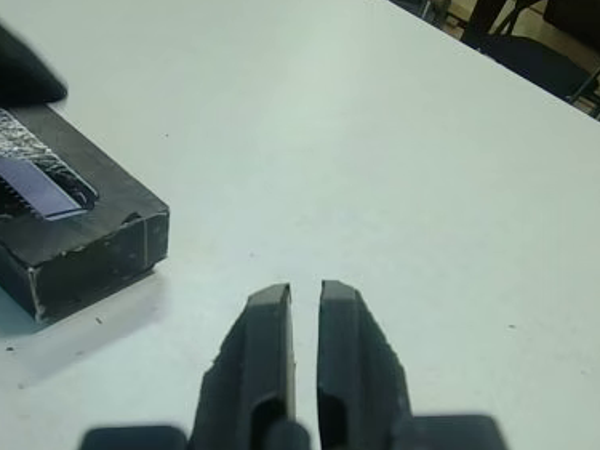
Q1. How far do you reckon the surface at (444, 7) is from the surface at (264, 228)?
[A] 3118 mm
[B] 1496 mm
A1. [A]

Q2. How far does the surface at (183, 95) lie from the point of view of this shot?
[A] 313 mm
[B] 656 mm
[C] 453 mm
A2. [A]

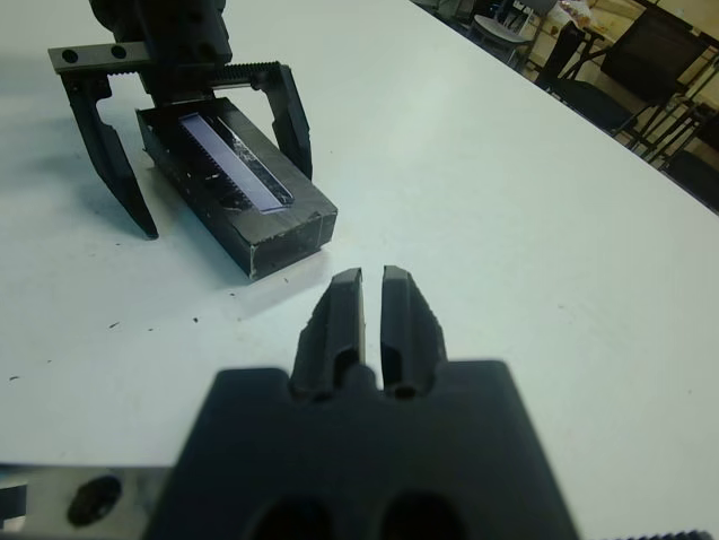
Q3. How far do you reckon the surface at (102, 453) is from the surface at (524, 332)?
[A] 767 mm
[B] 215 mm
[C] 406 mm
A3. [B]

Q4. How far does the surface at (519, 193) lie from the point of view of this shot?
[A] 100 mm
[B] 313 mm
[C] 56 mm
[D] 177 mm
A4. [B]

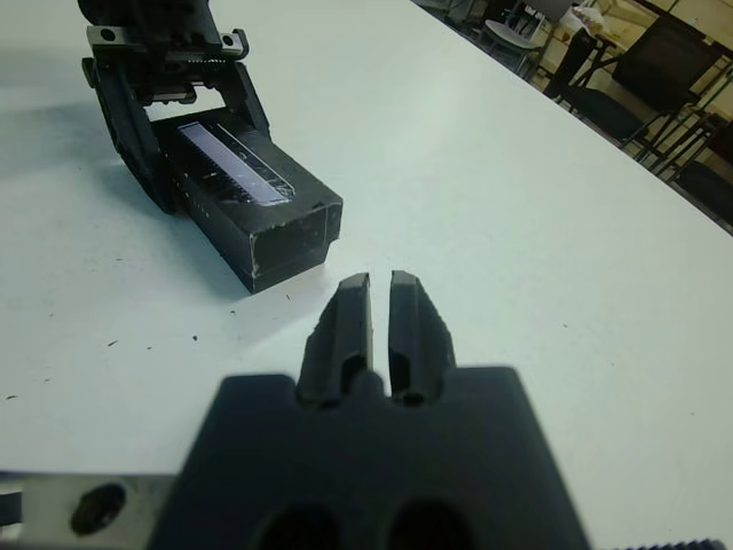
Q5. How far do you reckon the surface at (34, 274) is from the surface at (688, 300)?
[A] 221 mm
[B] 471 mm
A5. [B]

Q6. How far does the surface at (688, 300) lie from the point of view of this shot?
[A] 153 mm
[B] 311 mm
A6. [B]

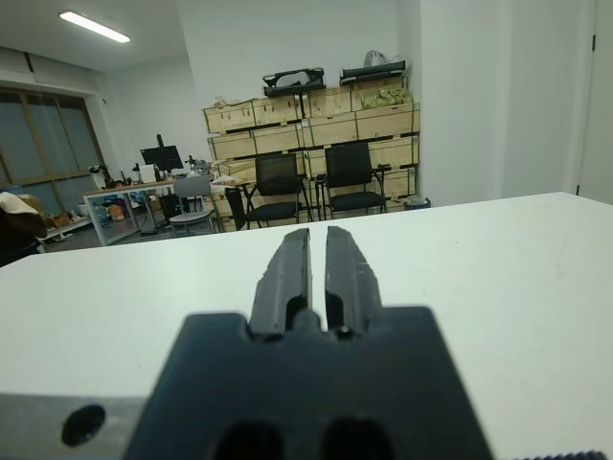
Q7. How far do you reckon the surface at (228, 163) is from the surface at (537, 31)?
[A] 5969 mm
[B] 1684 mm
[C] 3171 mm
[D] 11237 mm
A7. [C]

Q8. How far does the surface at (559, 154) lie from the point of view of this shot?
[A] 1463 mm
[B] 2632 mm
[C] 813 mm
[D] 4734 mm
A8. [B]

